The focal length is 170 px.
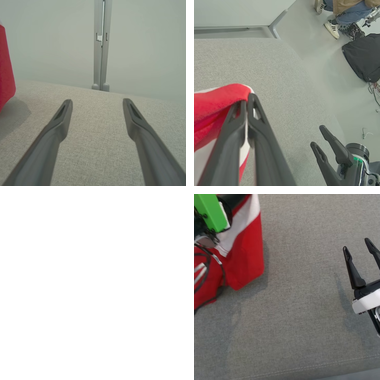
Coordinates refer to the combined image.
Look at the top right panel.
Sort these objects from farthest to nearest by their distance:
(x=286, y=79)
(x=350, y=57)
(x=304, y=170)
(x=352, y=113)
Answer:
(x=350, y=57)
(x=352, y=113)
(x=286, y=79)
(x=304, y=170)

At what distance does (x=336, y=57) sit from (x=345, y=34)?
677mm

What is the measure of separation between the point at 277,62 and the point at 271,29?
712 millimetres

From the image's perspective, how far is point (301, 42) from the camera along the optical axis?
5.446 feet

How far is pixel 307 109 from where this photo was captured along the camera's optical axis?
0.54 metres

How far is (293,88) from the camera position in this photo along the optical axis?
526 mm

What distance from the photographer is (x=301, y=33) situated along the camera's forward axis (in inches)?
68.07

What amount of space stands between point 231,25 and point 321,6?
156.5 cm

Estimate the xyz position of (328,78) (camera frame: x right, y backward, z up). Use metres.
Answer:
(0.365, -1.704, 0.136)

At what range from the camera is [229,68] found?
0.37 meters

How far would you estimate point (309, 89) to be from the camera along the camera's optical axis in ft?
1.97

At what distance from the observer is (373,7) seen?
184.0cm

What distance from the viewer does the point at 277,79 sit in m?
0.48

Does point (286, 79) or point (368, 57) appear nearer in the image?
point (286, 79)

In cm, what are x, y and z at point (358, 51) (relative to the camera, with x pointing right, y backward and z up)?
(73.8, -202.6, 44.1)

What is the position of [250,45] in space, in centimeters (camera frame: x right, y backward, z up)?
(-10.5, -48.4, 14.2)

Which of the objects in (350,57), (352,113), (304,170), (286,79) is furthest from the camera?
(350,57)

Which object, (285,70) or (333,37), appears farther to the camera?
(333,37)

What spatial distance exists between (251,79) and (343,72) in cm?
173.4

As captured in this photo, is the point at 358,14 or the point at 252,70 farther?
the point at 358,14

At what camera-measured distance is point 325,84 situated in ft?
5.33

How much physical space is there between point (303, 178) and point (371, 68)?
1.82 metres

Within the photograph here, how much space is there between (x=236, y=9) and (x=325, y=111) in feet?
1.94
